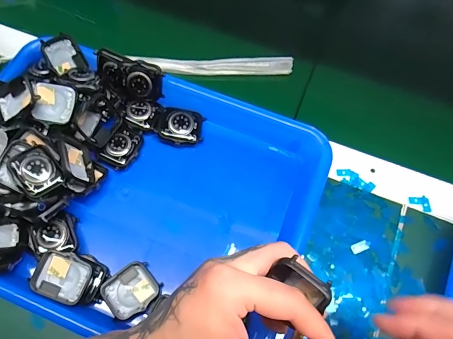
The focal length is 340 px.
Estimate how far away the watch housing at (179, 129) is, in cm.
34.3
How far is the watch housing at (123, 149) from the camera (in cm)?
33.6
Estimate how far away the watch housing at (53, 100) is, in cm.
31.2
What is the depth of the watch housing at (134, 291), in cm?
29.4
